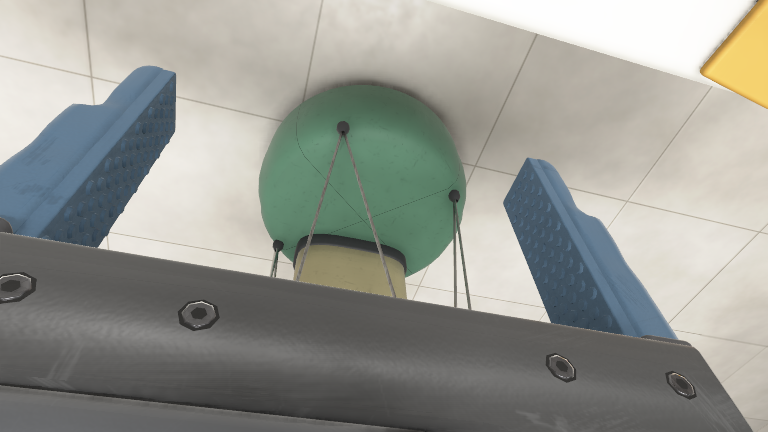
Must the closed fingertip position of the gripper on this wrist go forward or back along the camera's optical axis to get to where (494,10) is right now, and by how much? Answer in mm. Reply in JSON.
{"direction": "forward", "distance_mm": 171}

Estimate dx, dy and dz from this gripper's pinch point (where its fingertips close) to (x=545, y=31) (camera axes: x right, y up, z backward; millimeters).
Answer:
(124, 109, -184)

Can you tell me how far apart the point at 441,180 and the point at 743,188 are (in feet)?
3.281

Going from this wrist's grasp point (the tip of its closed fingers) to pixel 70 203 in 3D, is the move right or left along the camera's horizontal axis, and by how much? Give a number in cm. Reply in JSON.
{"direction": "left", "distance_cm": 4.9}

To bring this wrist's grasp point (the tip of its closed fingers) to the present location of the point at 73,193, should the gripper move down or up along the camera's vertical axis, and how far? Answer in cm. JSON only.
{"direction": "down", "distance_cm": 1.9}

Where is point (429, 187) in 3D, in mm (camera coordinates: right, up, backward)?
(106, 67, -1093)

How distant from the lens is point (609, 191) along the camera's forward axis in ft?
4.566

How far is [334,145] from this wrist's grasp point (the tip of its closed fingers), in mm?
881

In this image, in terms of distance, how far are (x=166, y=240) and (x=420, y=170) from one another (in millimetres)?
865

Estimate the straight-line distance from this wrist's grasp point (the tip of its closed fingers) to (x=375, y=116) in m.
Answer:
0.896

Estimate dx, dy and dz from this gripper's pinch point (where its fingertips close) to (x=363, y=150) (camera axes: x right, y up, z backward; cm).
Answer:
(-3.6, 12.1, -87.6)

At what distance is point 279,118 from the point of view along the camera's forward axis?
1.207 meters

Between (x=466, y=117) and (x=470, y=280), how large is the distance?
616 mm

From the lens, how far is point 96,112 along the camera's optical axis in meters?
0.106

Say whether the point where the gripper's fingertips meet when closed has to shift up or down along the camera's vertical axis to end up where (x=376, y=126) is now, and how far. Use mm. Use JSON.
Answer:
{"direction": "up", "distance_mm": 171}

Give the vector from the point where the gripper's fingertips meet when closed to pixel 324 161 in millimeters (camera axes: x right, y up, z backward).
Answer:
(-124, 98, -889)

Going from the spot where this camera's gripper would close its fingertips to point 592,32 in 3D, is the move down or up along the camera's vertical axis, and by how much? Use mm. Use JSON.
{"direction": "up", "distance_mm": 107}

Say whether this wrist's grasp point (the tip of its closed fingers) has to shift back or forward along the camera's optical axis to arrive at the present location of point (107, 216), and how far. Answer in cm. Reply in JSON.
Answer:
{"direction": "back", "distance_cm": 4.8}

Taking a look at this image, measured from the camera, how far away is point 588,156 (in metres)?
1.314

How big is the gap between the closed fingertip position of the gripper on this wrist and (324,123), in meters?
0.902
